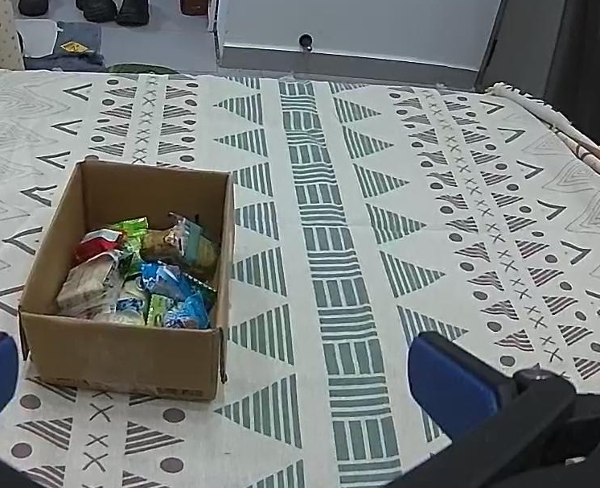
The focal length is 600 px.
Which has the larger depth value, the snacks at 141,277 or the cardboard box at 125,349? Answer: the snacks
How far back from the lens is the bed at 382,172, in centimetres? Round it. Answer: 78 cm
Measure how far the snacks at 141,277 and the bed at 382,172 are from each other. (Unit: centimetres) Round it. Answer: 37 cm
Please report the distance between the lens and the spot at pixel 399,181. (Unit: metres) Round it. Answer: 0.77 m
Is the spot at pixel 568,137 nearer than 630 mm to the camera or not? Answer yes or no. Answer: no
